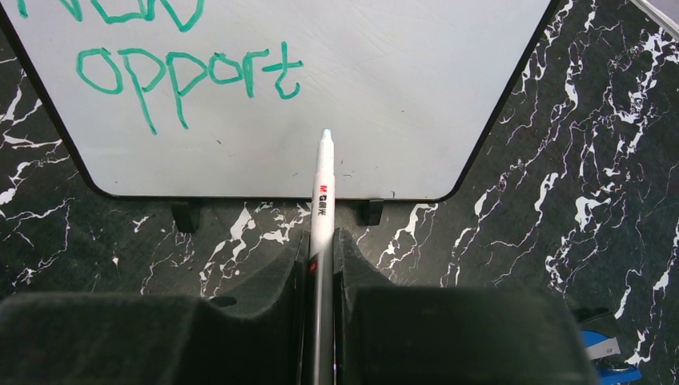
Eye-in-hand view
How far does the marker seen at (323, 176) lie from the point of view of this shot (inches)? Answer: 6 inches
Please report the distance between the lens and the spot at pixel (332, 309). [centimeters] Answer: 11 centimeters
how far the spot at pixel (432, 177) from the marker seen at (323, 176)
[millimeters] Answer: 155 millimeters
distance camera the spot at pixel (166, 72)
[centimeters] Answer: 20 centimeters
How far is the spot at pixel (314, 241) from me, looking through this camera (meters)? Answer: 0.13 meters
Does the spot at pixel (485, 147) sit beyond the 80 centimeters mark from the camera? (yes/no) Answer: no
